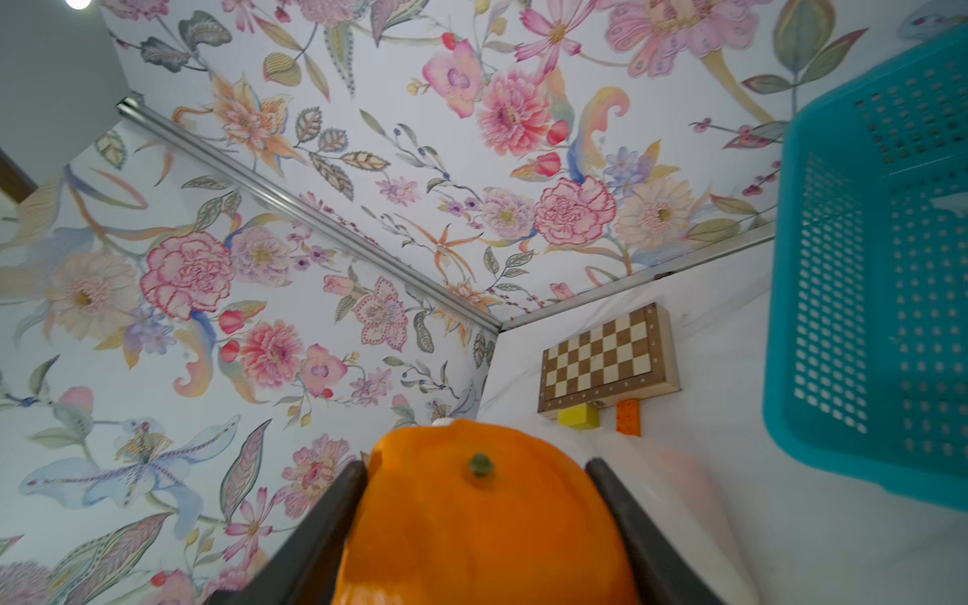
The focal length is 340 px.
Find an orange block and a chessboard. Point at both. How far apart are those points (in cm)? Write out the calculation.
Orange block: pixel (626, 410), depth ≈ 48.4 cm
Chessboard: pixel (613, 364), depth ≈ 51.8 cm
Offset across the image ≈ 5.5 cm
Depth offset = 51.8 - 48.4 = 3.4 cm
Total distance = √(offset across the image² + depth offset²) = √(5.5² + 3.4²) = 6.5 cm
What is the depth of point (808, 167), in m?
0.347
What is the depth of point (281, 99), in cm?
57.8
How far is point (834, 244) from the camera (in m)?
0.327
